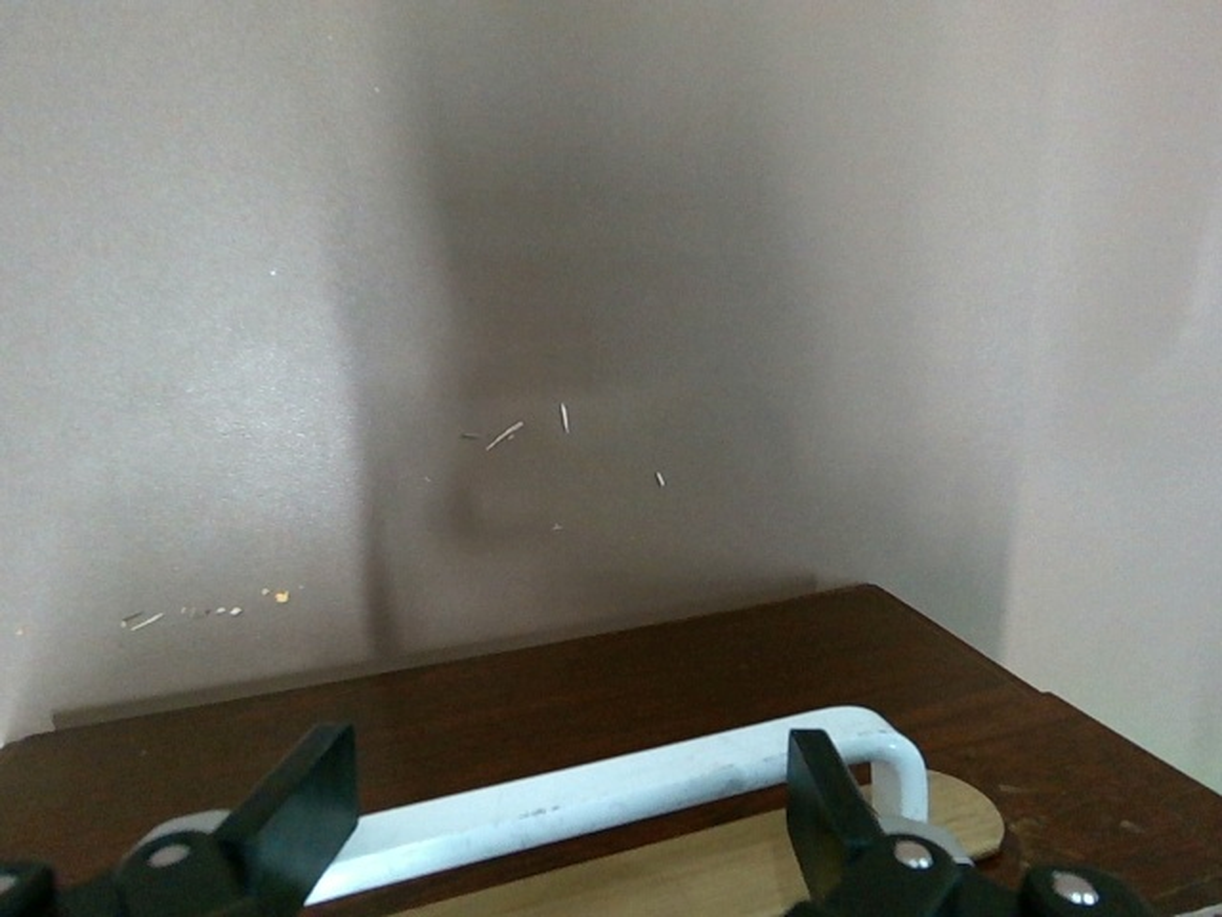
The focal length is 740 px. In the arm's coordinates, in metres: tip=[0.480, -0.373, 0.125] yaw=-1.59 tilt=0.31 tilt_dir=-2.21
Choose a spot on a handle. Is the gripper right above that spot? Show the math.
Handle: pixel (631, 791)
Where the gripper would land: (570, 746)
Error right in the image ≈ 0.009 m
Error up in the image ≈ -0.002 m
Image right, in the arm's axes = (cos(yaw), sin(yaw)) = (cos(-1.59), sin(-1.59)) = (-0.019, -1.000)
Image up, in the arm's axes = (-sin(yaw), cos(yaw)) = (1.000, -0.019)
Move = error right * image right + error up * image up = 0.009 * (-0.019, -1.000) + (-0.002) * (1.000, -0.019) = (-0.002, -0.009) m
New position = tip + move = (0.480, -0.373) + (-0.002, -0.009) = (0.478, -0.382) m
Distance to move = sqrt((-0.002)^2 + (-0.009)^2) = 0.009 m
Lined up (within 0.02 m)? 0.009 < 0.02, so yes
